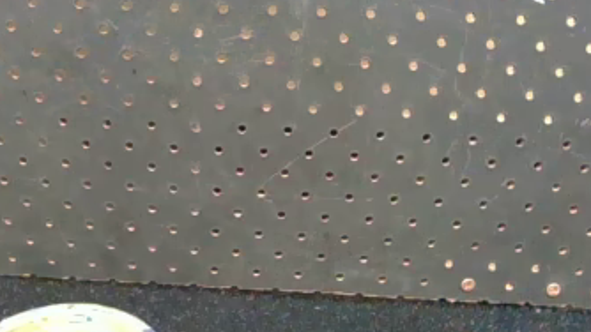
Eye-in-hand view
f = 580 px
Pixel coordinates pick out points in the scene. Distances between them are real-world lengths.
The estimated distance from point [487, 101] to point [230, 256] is 0.168 meters.
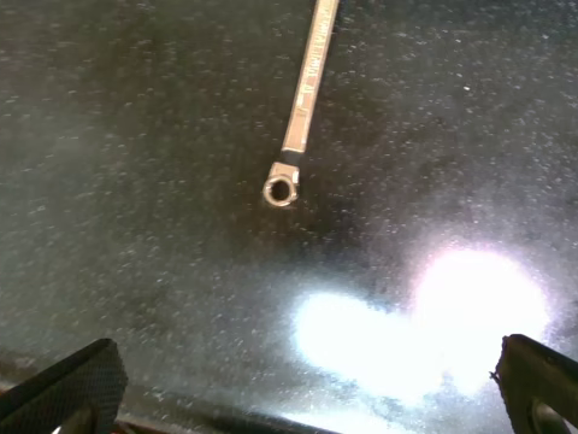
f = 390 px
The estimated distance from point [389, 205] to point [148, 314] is 0.166 meters.
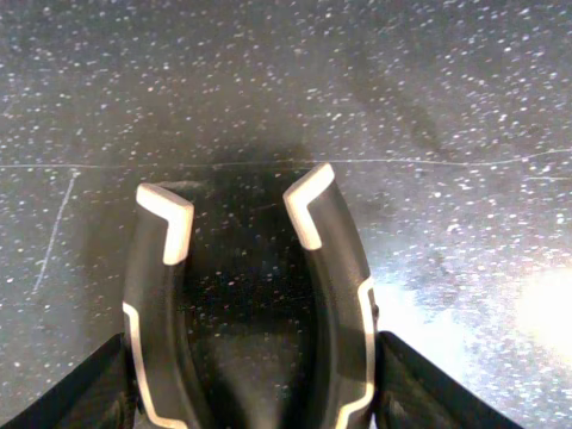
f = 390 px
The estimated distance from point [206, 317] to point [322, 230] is 0.039 meters.
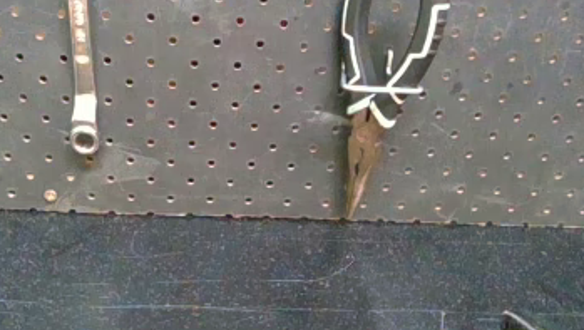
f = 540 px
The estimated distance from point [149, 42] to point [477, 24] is 0.195 meters.
